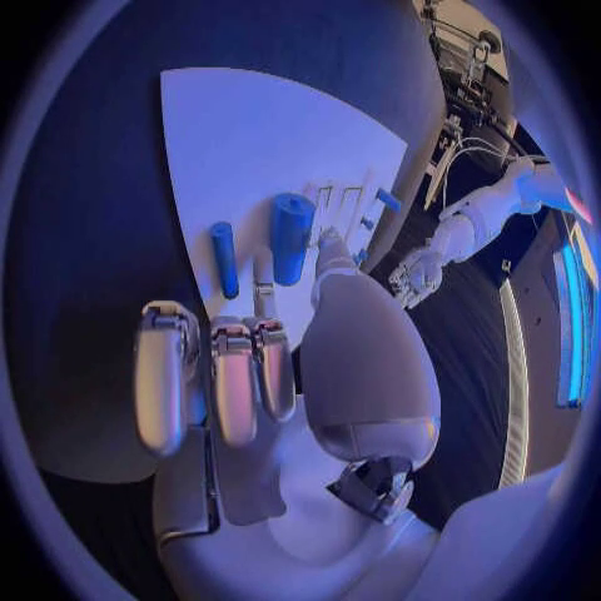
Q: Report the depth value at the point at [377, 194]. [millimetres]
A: about 241 millimetres
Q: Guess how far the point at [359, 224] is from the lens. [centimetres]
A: about 26.4 centimetres
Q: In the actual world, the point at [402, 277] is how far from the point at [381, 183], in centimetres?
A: about 20.8 centimetres
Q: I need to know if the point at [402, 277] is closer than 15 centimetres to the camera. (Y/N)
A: N
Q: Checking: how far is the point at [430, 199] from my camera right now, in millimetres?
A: about 1259 millimetres
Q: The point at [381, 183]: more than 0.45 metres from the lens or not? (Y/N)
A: N
